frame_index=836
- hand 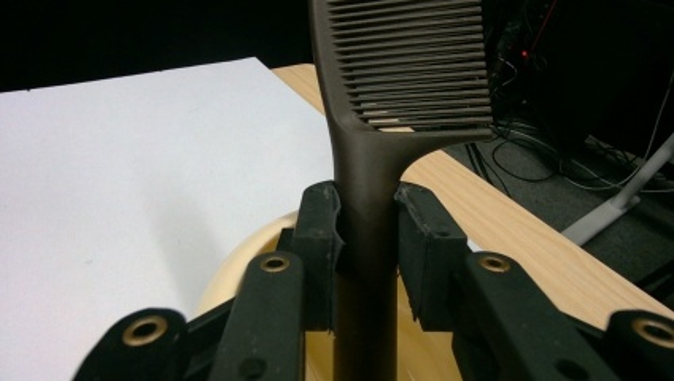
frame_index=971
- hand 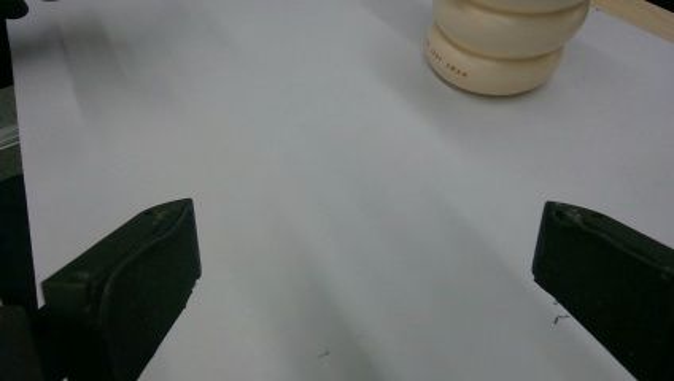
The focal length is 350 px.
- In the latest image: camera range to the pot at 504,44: 0.222 m.
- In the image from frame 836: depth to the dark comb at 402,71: 0.098 m.
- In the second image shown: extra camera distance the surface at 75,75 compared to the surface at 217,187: 0.074 m.
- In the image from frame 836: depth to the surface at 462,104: 0.096 m.
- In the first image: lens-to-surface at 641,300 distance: 0.252 m.
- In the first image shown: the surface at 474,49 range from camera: 0.096 m.
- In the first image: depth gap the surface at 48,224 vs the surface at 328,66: 0.126 m.
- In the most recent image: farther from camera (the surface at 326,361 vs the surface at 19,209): The surface at 19,209.
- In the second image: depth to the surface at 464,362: 0.164 m.
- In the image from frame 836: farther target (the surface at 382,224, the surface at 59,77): The surface at 59,77.
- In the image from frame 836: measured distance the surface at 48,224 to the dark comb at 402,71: 0.253 m.
